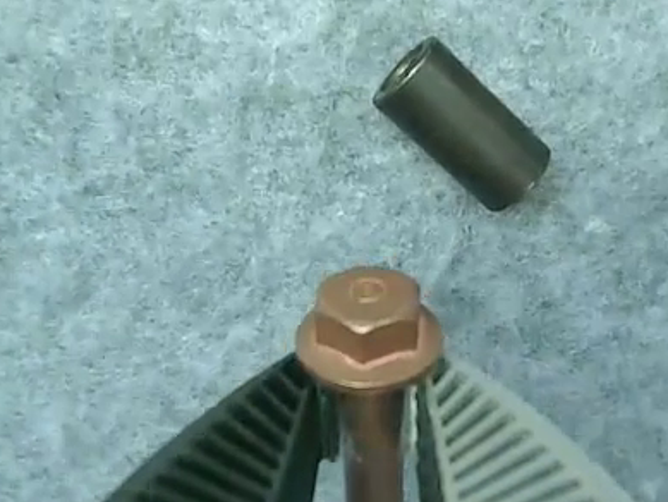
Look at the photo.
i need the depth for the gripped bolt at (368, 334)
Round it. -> 11cm
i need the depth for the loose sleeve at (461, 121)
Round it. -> 15cm
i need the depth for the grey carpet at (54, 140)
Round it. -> 18cm
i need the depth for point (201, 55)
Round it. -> 16cm
